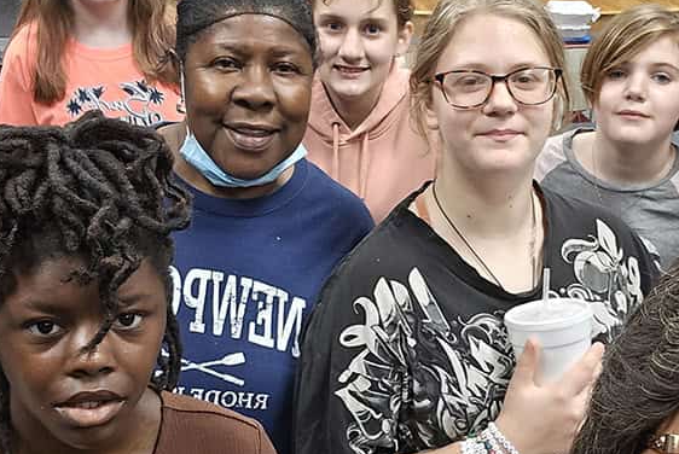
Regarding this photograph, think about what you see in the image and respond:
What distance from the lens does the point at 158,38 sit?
2.77 meters

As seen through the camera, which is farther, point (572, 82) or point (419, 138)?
point (572, 82)

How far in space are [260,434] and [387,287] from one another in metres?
0.31

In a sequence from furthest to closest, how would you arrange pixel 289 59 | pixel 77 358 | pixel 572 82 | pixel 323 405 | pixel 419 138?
pixel 572 82
pixel 419 138
pixel 289 59
pixel 323 405
pixel 77 358

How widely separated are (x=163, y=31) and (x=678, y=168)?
1.40 m

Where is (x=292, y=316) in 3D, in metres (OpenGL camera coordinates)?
(-0.07, -0.14, -1.65)

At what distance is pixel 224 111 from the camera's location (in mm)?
1745

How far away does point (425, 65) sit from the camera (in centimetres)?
174

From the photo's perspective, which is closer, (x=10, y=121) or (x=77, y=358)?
(x=77, y=358)

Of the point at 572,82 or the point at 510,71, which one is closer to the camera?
the point at 510,71

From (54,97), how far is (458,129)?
4.27ft

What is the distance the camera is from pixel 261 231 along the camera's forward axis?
1724 mm

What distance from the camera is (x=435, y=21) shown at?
1.76 metres

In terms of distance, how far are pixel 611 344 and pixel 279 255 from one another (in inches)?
30.3

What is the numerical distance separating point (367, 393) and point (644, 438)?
61cm

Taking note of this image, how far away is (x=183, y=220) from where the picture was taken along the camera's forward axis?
138 centimetres

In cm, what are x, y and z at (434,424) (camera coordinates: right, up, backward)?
(14, -29, -151)

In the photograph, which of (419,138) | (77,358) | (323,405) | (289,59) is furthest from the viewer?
(419,138)

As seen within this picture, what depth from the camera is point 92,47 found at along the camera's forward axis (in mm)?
2746

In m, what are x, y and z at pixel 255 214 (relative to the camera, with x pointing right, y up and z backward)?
(-0.14, 0.02, -1.74)

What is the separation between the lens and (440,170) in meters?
1.70

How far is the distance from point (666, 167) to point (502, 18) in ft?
2.18

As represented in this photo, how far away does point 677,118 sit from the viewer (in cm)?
216
